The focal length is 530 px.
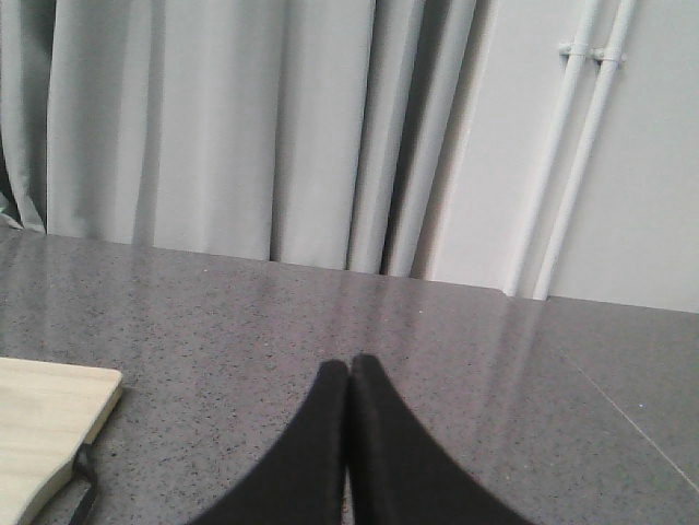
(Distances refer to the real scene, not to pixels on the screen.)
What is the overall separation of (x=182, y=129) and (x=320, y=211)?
0.700ft

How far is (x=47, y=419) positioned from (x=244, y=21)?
50.1 cm

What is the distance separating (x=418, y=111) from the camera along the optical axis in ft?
2.456

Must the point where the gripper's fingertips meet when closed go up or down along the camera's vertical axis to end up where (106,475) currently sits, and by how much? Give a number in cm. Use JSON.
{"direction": "down", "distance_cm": 10.6}

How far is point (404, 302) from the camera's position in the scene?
2.298 feet

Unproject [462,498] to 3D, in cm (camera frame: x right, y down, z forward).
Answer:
(1.4, 3.1, 6.7)

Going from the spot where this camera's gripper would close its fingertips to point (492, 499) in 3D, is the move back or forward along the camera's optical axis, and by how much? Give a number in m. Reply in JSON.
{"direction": "back", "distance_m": 0.050}

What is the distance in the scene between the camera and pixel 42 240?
0.682 metres

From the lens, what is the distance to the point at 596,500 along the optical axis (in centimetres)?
39.6

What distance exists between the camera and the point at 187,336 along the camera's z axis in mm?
517

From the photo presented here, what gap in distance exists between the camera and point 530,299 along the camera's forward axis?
809 millimetres

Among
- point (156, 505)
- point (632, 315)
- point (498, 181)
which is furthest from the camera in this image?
point (632, 315)

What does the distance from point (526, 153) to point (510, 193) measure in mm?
59

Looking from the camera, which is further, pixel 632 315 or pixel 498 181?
pixel 632 315

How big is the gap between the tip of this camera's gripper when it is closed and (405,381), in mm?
406

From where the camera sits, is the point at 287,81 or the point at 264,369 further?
the point at 287,81

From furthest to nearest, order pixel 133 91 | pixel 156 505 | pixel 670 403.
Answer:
pixel 133 91 → pixel 670 403 → pixel 156 505

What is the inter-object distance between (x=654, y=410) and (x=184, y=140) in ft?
2.097

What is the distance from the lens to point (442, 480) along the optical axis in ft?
0.234

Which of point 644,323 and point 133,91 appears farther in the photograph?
point 644,323

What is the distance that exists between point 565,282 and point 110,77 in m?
0.706

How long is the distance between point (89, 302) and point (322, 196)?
0.330 m

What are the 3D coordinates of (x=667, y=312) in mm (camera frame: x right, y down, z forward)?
(504, 98, 866)

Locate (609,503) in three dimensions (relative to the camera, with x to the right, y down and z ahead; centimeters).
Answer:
(18.8, 18.5, 39.6)

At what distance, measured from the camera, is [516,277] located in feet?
2.640

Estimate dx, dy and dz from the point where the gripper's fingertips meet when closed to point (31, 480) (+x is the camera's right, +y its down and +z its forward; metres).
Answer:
(-0.178, 0.094, 0.178)

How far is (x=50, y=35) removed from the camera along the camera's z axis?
65.0 cm
